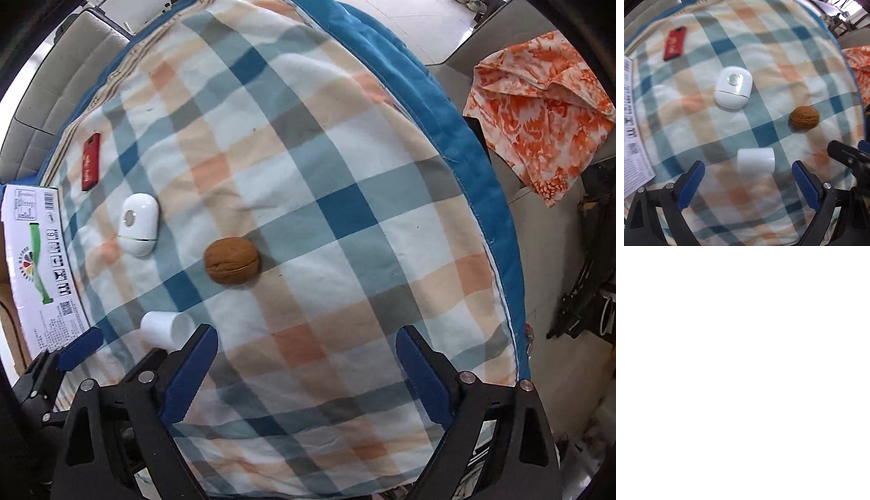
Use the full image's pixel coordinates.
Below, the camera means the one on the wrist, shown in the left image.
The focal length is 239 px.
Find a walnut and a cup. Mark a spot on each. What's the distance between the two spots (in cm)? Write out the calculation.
Walnut: at (231, 260), depth ≈ 16.1 cm
Cup: at (163, 330), depth ≈ 16.2 cm
Difference across the image ≈ 8.5 cm
Depth difference = 16.2 - 16.1 = 0.1 cm
Distance = √(difference across the image² + depth difference²) = √(8.5² + 0.1²) = 8.5 cm
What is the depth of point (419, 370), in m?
0.08
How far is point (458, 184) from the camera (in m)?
0.14
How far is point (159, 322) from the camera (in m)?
0.17
